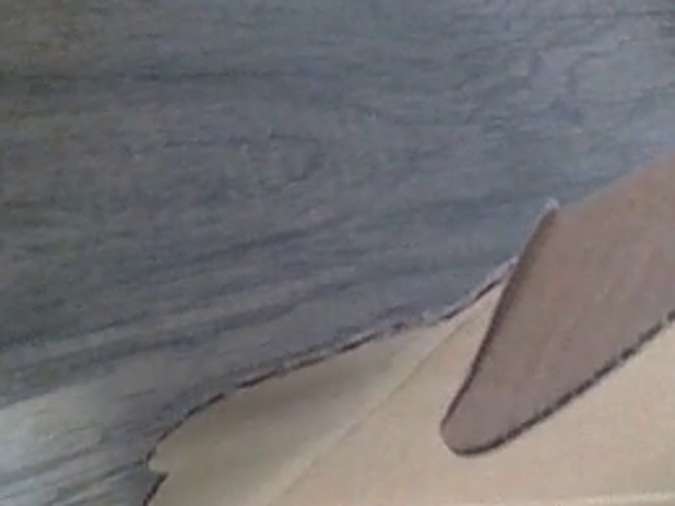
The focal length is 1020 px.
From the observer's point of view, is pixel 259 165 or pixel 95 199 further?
pixel 259 165

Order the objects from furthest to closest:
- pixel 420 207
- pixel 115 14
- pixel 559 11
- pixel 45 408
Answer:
pixel 559 11 > pixel 420 207 > pixel 115 14 > pixel 45 408

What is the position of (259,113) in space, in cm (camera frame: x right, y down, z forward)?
(-2.2, -3.9, 28.3)

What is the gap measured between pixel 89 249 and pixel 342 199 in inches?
2.98

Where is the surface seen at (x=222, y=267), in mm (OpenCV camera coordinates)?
(-29, 4, 261)

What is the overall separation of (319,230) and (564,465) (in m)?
0.101

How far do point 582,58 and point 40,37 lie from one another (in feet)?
0.638

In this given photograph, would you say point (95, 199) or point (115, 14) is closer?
point (95, 199)

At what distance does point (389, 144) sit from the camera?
0.997ft

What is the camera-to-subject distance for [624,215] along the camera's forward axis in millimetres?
92

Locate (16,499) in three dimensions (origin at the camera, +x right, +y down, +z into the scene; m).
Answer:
(-0.068, 0.052, 0.217)

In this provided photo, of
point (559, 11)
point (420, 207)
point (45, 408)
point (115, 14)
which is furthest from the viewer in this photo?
point (559, 11)

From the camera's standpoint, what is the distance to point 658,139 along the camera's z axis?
0.370 m

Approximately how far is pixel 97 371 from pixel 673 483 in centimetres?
13.6

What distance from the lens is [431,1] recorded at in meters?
0.333

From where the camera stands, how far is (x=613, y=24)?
37.8 centimetres

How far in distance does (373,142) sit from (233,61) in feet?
0.157

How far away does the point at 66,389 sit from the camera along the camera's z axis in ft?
0.757

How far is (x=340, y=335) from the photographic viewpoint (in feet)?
0.895

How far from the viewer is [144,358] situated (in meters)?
0.243

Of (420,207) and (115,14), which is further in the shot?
(420,207)

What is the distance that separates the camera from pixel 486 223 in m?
0.313

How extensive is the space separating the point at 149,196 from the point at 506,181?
0.396ft
